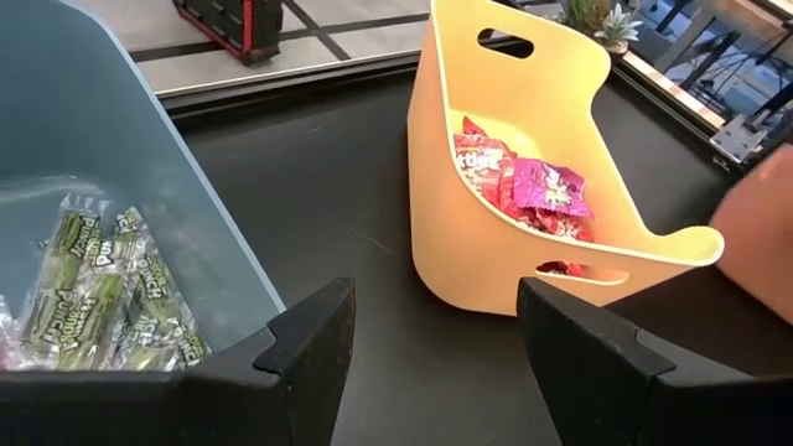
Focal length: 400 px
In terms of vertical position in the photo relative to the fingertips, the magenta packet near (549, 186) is further up.
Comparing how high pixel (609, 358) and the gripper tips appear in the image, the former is lower.
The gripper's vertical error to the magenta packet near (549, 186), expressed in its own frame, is 0.026 m down.
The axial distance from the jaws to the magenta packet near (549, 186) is 0.227 m.
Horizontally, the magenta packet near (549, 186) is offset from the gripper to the right.
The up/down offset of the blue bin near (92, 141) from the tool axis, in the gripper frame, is 0.022 m up.
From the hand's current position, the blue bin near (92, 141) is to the left.
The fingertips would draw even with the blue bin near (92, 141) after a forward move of 0.144 m.
